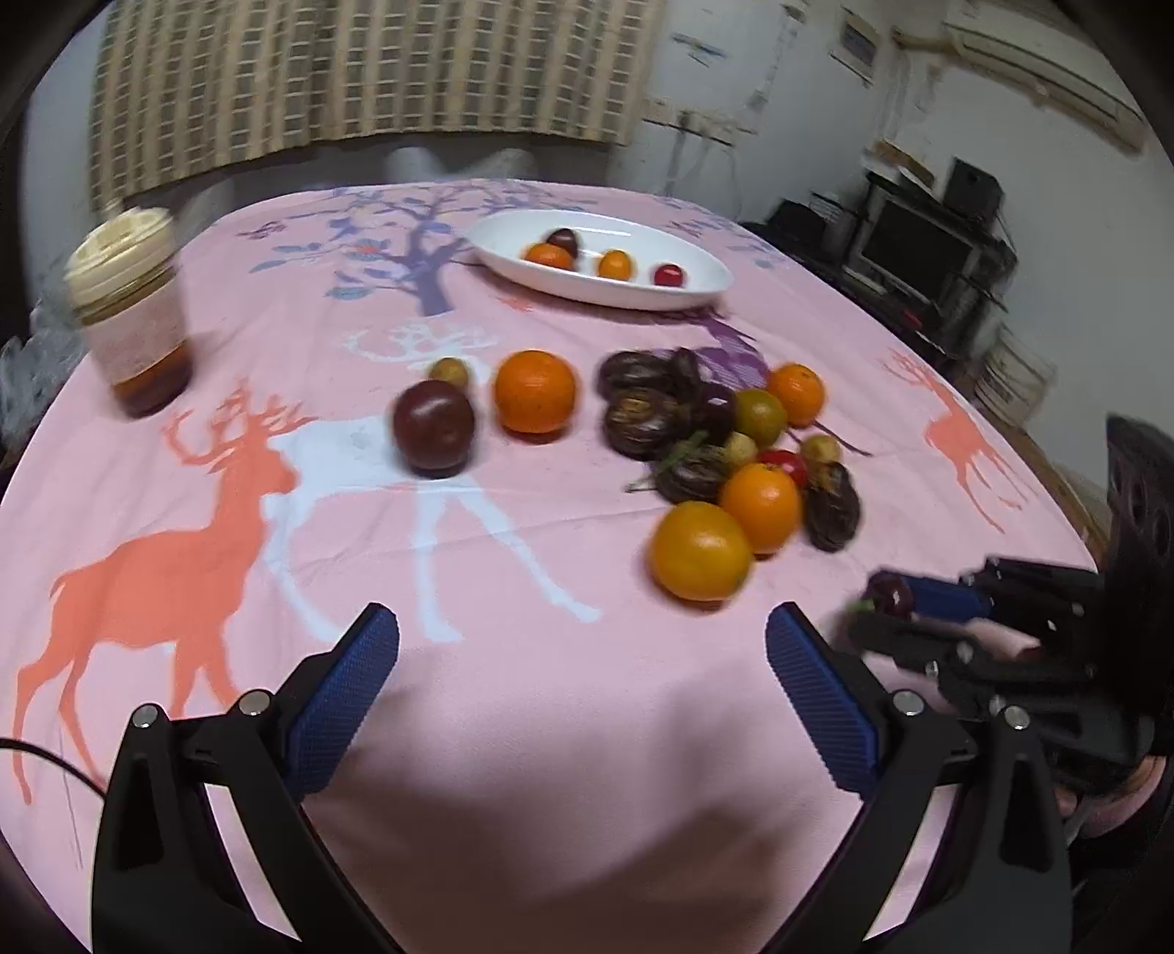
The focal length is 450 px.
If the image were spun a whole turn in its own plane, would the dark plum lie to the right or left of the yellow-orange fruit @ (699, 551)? Left
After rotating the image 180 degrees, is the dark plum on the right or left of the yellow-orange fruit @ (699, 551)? Right
